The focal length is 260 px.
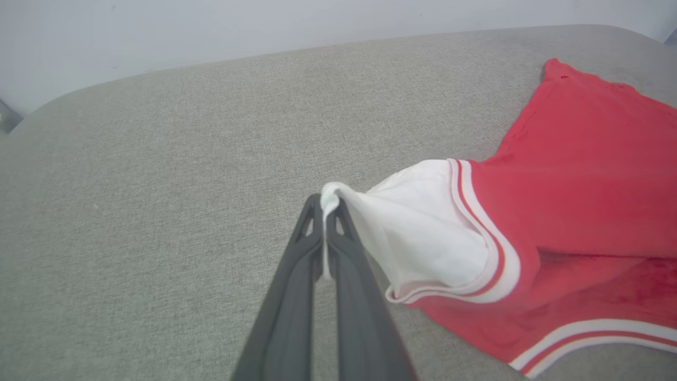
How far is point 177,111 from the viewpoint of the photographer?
294mm

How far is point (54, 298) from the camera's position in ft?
0.55

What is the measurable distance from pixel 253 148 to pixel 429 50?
296mm

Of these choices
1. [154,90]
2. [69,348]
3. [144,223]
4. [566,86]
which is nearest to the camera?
[69,348]

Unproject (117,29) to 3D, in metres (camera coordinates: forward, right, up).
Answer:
(0.487, -0.438, 0.301)

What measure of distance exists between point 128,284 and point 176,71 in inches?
12.45

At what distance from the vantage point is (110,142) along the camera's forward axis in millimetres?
265

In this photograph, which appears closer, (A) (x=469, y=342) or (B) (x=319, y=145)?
(A) (x=469, y=342)

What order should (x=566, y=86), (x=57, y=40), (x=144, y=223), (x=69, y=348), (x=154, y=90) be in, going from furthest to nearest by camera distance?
(x=57, y=40)
(x=154, y=90)
(x=566, y=86)
(x=144, y=223)
(x=69, y=348)

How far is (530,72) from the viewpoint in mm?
326

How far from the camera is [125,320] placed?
0.526ft

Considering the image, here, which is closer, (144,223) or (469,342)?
(469,342)

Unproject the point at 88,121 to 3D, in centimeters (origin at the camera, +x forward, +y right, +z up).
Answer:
(29.6, -30.0, 7.2)

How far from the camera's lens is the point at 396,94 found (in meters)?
0.30

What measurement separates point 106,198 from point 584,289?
0.38 m

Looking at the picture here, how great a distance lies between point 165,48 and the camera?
53.3 cm

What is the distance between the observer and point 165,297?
16.8 centimetres

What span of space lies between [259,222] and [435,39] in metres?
0.38

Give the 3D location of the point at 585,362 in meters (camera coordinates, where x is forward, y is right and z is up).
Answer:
(0.153, 0.157, -0.116)

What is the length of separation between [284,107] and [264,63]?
0.12 metres

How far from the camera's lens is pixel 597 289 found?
0.17 meters

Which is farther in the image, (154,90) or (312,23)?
(312,23)

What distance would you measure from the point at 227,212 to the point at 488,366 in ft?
0.68
